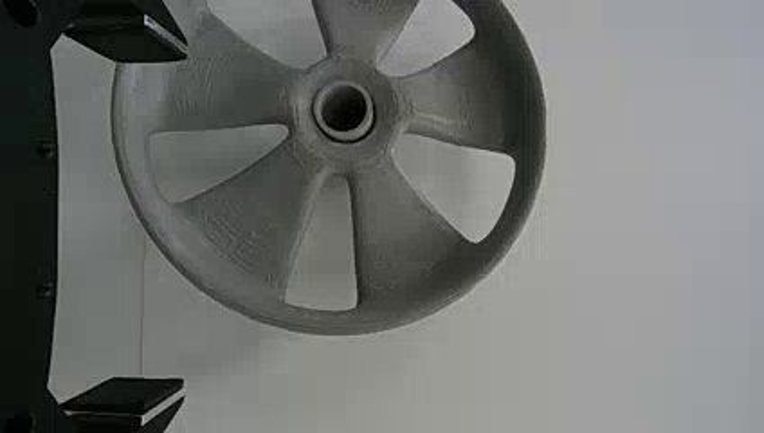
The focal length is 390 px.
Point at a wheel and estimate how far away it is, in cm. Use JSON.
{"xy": [467, 103], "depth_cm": 28.8}
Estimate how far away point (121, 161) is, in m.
0.226
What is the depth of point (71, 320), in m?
0.348
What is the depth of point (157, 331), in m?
0.346
